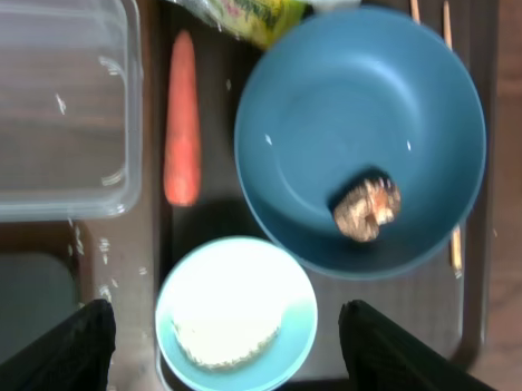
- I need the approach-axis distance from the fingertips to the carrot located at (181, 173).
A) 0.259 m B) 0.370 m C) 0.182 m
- C
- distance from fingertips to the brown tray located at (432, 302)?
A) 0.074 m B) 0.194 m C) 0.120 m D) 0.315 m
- D
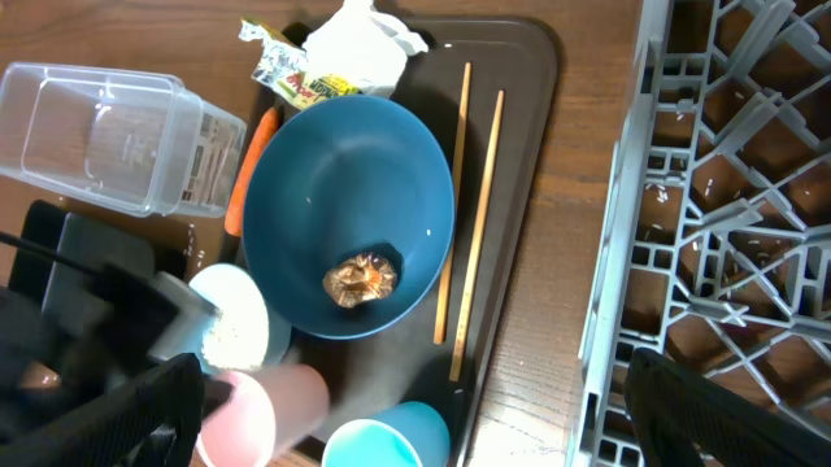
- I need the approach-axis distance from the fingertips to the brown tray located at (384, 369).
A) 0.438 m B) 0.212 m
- B
